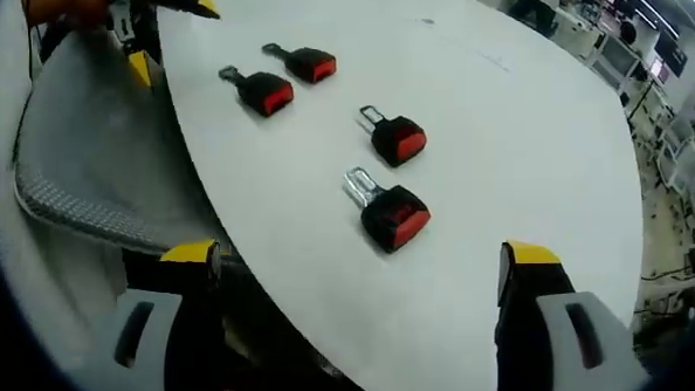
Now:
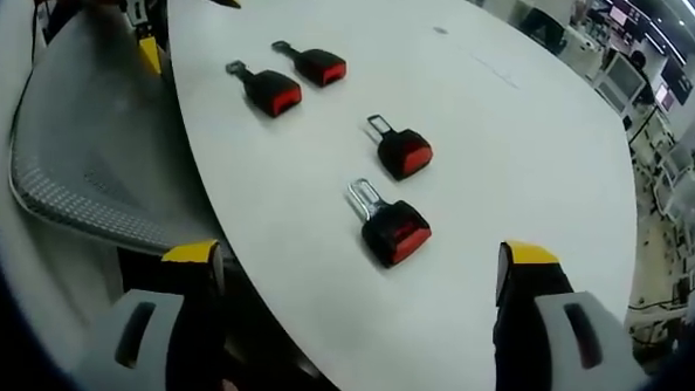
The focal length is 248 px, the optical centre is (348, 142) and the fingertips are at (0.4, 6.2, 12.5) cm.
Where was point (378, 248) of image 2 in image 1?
[378, 234]
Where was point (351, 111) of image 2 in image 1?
[343, 104]
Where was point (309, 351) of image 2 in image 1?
[315, 341]
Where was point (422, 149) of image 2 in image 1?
[416, 135]
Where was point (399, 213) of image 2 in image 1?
[397, 199]
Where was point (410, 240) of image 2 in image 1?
[409, 223]
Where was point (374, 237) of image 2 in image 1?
[374, 224]
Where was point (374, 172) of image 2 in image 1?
[370, 160]
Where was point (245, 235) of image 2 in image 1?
[244, 234]
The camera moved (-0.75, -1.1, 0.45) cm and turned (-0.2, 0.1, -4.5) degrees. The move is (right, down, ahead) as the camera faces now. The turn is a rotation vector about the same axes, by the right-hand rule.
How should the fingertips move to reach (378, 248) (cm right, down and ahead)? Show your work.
Match in image 1: (378, 234)
Lens distortion: too large to triangulate
Estimated depth: about 20.1 cm
Right of the camera: about 2.6 cm
Down from the camera: about 9.2 cm
From the fingertips = (right, down, depth) - fingertips = (2.6, 9.2, 20.1) - (0.4, 6.2, 12.5) = (2.2, 3.0, 7.6) cm
Would the fingertips close on that exact spot? no
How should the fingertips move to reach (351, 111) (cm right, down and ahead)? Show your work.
Match in image 1: (343, 104)
Lens distortion: small
With the camera's turn undone = (343, 104) rotated by (0.2, -0.1, 4.5) degrees = (346, 103)
Shift in y = 103 - 111 = -8 px, too small to triangulate
Estimated depth: about 33.8 cm
Right of the camera = (x - centre x) * depth / focal length = (351 - 348) * 33.8 / 248 = 0.4 cm
Down from the camera = (y - centre y) * depth / focal length = (111 - 142) * 33.8 / 248 = -4.2 cm
From the fingertips = (right, down, depth) - fingertips = (0.4, -4.2, 33.8) - (0.4, 6.2, 12.5) = (0.0, -10.4, 21.3) cm
Would the fingertips close on that exact spot? no
